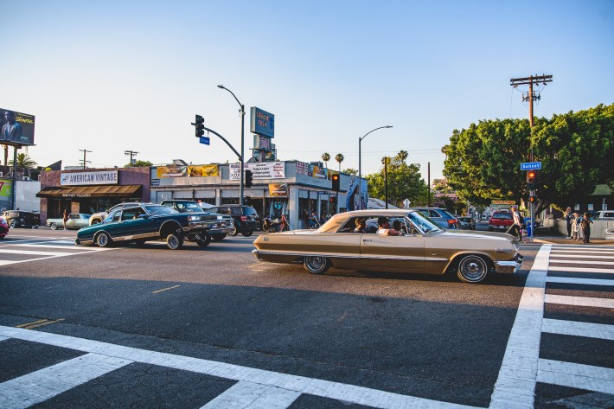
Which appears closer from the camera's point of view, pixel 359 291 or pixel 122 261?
pixel 359 291

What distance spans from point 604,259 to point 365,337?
9929 millimetres

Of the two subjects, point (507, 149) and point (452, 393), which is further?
point (507, 149)

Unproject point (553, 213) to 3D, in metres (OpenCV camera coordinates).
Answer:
(29.41, 1.03, 49.09)

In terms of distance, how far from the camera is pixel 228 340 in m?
4.90

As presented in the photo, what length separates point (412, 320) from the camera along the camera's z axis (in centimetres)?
563

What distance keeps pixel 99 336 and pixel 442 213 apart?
613 inches

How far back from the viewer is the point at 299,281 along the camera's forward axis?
27.4 ft

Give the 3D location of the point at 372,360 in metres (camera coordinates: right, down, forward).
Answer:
(0.67, 1.60, 4.23)

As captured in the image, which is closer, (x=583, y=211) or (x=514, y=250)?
(x=514, y=250)

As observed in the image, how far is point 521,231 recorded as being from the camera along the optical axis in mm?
21625

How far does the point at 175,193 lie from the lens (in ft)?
120

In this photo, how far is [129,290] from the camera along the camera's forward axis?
7762 millimetres

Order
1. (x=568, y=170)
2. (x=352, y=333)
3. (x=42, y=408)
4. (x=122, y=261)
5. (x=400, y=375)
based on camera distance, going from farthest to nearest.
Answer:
1. (x=568, y=170)
2. (x=122, y=261)
3. (x=352, y=333)
4. (x=400, y=375)
5. (x=42, y=408)

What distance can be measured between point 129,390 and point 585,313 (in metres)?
6.02

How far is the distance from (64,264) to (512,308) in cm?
1074

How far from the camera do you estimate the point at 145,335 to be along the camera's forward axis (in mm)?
5172

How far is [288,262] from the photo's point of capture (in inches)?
367

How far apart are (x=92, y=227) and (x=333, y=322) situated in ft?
42.3

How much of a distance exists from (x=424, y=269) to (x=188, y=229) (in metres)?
8.80

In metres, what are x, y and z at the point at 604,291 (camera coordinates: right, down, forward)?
(5.29, 1.55, 7.29)

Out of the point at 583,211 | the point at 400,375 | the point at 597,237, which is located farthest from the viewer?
the point at 583,211

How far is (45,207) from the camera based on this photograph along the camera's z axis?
137 ft
